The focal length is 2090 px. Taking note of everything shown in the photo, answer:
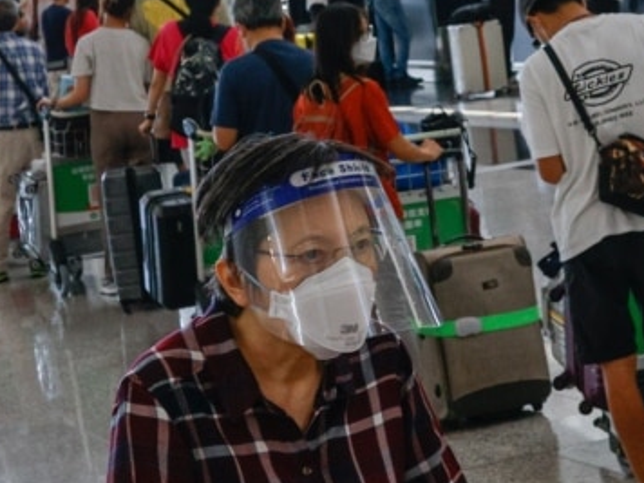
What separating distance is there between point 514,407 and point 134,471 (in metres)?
6.01

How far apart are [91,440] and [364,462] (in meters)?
6.57

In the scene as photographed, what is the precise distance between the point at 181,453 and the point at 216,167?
1.22 ft

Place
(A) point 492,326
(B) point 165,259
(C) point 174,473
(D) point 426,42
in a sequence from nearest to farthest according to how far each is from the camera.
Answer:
(C) point 174,473
(A) point 492,326
(B) point 165,259
(D) point 426,42

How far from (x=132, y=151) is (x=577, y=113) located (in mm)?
6552

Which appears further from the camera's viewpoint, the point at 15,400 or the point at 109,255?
the point at 109,255

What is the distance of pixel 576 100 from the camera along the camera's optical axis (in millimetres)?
6277

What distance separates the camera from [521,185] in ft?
49.7

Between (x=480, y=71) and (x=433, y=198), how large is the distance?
12.3 metres

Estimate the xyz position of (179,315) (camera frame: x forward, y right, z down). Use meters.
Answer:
(12.06, -0.81, 0.42)

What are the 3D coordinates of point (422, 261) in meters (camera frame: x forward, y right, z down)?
(8.19, 0.39, 0.08)

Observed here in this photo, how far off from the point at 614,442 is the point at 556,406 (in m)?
1.12

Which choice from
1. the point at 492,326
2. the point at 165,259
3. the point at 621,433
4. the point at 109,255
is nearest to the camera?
the point at 621,433

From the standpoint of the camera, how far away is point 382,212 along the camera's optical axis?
2.61m

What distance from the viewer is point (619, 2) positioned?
19545mm

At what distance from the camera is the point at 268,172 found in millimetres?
2520

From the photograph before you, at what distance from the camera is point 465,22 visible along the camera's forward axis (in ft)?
70.8

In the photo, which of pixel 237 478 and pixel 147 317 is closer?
pixel 237 478

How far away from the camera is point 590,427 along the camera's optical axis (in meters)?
8.07

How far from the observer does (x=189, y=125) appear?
10.00 metres

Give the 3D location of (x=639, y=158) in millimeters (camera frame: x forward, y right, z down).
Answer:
(6176, 943, -248)

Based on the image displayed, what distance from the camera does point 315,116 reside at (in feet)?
25.9
